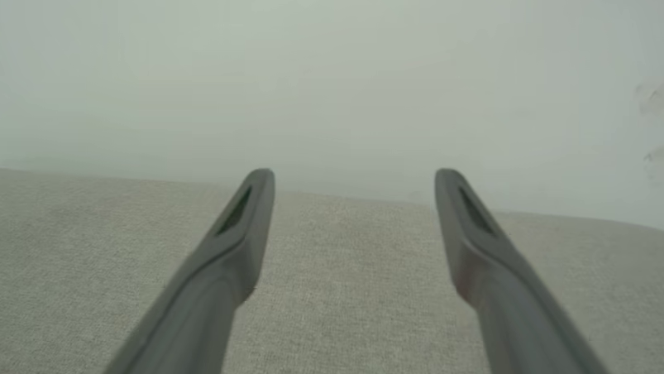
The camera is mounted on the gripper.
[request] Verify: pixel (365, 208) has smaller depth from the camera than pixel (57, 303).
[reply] No
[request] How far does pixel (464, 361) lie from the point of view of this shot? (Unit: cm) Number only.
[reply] 27.9
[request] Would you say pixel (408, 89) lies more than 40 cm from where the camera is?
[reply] Yes
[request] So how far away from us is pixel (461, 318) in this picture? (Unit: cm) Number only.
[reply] 31.2
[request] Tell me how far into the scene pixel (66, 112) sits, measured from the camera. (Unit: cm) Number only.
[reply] 72.2
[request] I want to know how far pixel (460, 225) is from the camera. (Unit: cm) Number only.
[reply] 8.5
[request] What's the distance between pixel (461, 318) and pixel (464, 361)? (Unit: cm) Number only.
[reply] 3.9
